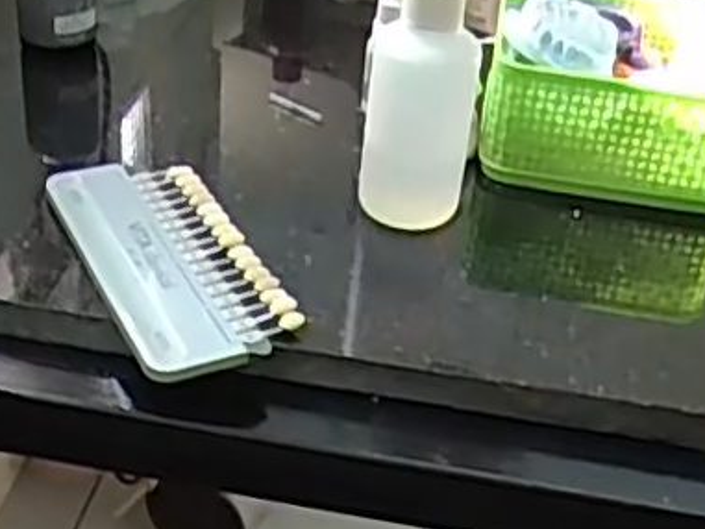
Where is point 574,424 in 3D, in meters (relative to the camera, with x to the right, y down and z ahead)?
(0.088, 0.063, 0.451)

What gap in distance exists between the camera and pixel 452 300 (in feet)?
1.61

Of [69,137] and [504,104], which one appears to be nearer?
[504,104]

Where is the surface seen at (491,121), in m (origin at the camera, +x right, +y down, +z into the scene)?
(0.070, -0.072, 0.569)

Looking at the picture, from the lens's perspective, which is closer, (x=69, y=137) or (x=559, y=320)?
(x=559, y=320)

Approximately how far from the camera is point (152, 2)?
0.88 metres

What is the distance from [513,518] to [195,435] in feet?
0.41

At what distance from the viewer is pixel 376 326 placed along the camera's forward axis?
18.28 inches

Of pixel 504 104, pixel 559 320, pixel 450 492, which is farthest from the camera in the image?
pixel 504 104

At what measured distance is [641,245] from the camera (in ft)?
1.90

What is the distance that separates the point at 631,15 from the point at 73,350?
0.38 m

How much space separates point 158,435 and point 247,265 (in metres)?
0.08

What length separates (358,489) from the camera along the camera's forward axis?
43.9 centimetres

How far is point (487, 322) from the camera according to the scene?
0.47 metres

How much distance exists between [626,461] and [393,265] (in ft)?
0.43

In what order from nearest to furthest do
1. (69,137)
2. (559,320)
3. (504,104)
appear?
1. (559,320)
2. (504,104)
3. (69,137)

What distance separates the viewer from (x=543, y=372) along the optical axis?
44.5 cm

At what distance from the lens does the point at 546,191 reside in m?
0.58

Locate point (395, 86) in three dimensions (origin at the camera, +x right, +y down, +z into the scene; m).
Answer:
(0.019, -0.078, 0.494)

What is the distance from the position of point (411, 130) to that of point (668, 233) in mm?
156

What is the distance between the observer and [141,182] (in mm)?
540

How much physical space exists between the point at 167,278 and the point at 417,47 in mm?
145

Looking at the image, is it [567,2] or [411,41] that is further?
[567,2]
